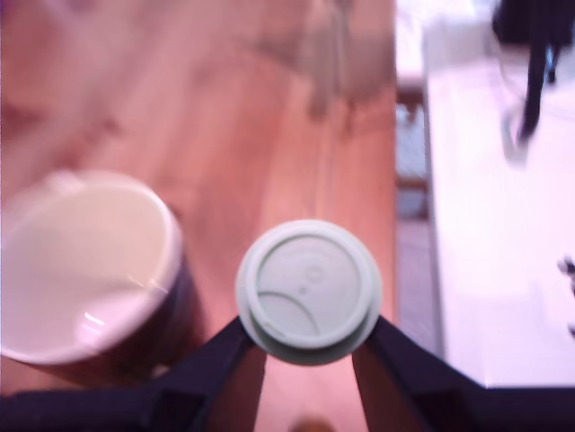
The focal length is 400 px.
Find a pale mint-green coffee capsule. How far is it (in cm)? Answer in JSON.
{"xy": [309, 289], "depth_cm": 9.7}
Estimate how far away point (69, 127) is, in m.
0.327
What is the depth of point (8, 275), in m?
0.172
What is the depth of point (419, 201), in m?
0.269
